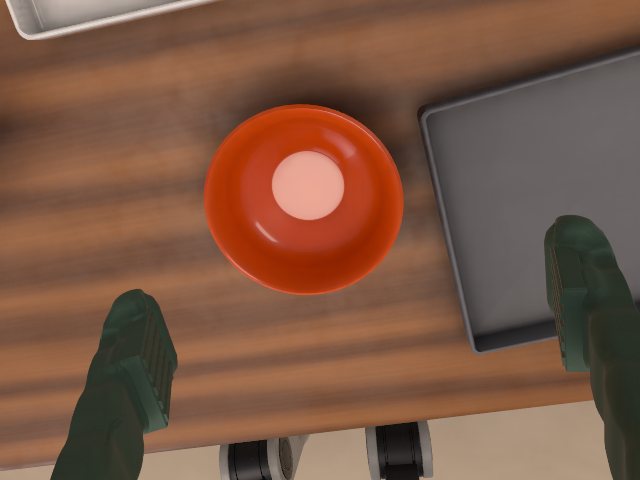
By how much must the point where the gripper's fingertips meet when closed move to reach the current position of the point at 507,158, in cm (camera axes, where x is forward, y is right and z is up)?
(16.8, 11.3, 7.2)

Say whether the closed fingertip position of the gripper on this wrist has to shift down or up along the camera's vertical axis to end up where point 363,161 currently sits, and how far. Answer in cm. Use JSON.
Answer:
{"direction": "up", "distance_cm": 6.9}

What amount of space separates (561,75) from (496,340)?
187mm

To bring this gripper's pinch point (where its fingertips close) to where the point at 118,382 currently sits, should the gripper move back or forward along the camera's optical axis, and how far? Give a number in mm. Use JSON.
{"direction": "back", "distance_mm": 38}

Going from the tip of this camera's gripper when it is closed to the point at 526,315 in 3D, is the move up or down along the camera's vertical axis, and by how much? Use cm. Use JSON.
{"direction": "down", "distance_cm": 3.7}

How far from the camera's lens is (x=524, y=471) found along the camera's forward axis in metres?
1.400

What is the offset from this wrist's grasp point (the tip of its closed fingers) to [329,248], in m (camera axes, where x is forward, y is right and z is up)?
(0.184, -0.003, 0.013)

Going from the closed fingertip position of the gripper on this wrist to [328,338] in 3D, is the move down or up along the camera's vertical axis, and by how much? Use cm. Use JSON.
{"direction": "down", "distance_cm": 5.8}

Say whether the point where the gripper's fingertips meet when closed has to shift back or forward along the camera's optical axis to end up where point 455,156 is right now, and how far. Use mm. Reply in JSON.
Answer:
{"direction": "forward", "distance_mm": 169}

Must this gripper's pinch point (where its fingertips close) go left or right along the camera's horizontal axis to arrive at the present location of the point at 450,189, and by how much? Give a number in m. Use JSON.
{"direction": "right", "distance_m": 0.078}

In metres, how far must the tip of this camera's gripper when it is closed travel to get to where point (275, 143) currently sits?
0.186

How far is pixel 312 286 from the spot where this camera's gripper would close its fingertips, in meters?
0.163

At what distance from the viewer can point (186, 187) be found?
366 mm

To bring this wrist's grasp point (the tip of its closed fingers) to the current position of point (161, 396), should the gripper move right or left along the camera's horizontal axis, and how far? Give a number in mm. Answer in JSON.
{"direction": "left", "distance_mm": 55}

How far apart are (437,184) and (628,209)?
0.445ft

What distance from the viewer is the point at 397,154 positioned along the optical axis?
0.350 m

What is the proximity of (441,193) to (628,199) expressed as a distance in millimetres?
130

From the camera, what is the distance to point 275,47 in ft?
1.077

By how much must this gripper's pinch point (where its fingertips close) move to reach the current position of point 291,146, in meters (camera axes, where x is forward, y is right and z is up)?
(0.166, -0.028, 0.080)

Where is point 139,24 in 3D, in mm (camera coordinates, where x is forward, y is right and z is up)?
(327, -113, 135)
